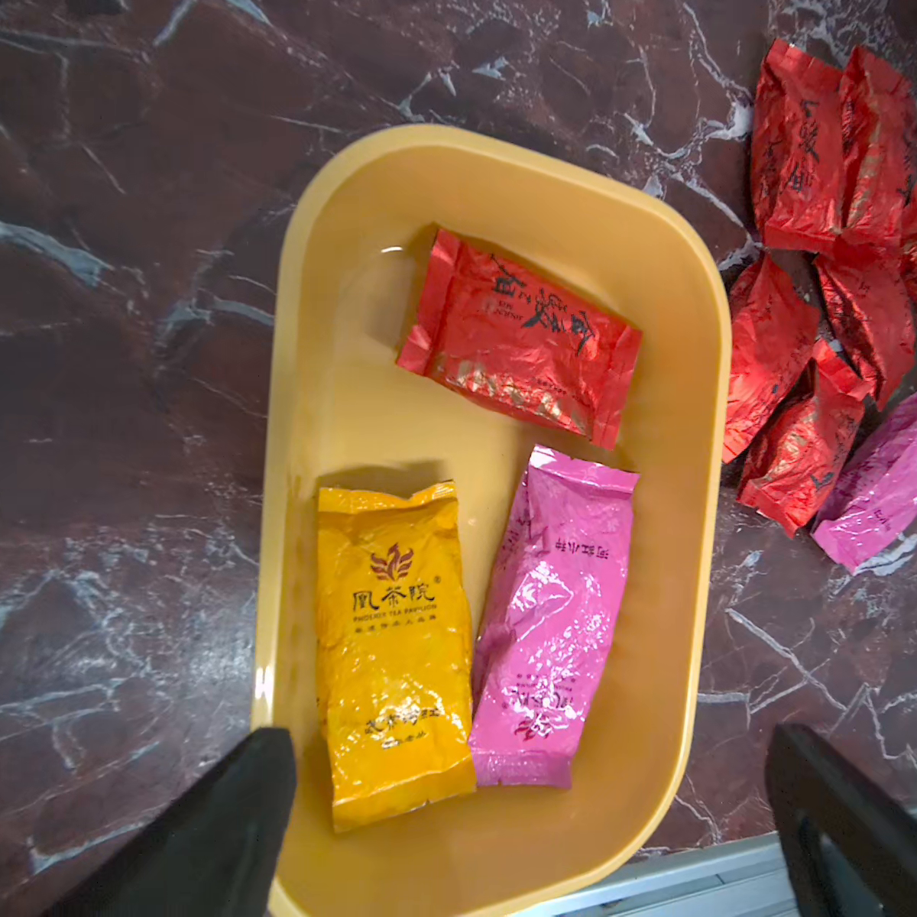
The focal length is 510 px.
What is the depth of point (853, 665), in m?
0.365
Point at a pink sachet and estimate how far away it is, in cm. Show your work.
Pixel: (558, 581)
Opposite edges: (485, 609), (611, 640)
Apparent size = √((611 - 485)² + (640 - 609)²) = 130 px
Actual size ≈ 5.9 cm
Distance from the camera = focal length × actual size / apparent size = 510 × 5.9 / 130 = 23.1 cm
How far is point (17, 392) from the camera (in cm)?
16.7
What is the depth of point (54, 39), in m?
0.164
